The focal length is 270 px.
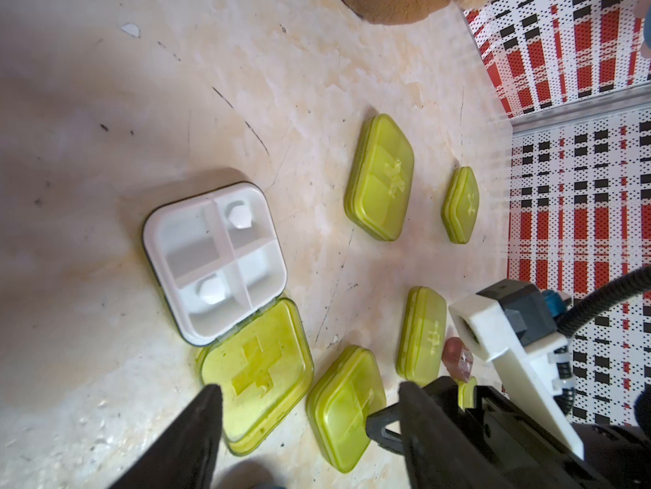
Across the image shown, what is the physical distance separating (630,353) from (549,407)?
0.661m

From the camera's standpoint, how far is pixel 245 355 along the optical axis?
166mm

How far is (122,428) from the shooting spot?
0.121m

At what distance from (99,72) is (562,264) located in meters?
0.883

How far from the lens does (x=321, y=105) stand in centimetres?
21.5

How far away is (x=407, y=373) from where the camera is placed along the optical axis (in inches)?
11.67

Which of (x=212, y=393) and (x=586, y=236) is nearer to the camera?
(x=212, y=393)

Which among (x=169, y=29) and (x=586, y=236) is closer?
(x=169, y=29)

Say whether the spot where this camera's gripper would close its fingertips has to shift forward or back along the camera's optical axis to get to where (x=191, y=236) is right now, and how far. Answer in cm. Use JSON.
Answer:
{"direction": "forward", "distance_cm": 3.3}

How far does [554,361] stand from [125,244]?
25.1 cm

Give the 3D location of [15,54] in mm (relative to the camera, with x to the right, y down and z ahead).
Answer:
(-117, -67, 94)

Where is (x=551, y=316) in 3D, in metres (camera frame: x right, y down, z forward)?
(0.133, 0.040, 0.173)

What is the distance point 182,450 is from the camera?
0.214ft

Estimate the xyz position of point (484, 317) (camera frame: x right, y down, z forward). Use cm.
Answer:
(9.4, 4.1, 17.2)

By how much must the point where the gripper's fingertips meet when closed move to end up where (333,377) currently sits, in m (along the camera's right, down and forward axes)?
(0.012, 0.047, 0.120)

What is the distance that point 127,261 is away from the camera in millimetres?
122

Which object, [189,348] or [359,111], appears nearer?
[189,348]

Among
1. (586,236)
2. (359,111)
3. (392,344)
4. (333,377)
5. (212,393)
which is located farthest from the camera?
(586,236)

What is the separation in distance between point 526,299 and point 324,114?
18.1cm

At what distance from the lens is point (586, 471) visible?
0.147m

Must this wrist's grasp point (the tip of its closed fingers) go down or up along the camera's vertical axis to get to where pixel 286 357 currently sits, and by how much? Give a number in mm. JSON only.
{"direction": "down", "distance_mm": 24}

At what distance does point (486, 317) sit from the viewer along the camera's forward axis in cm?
17.2

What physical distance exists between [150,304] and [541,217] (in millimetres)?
874

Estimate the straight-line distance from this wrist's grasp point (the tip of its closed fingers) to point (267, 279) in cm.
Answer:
8.0

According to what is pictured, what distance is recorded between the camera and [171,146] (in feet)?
0.443

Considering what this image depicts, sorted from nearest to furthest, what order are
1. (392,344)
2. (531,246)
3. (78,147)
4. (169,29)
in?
(78,147)
(169,29)
(392,344)
(531,246)

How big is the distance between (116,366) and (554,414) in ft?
0.777
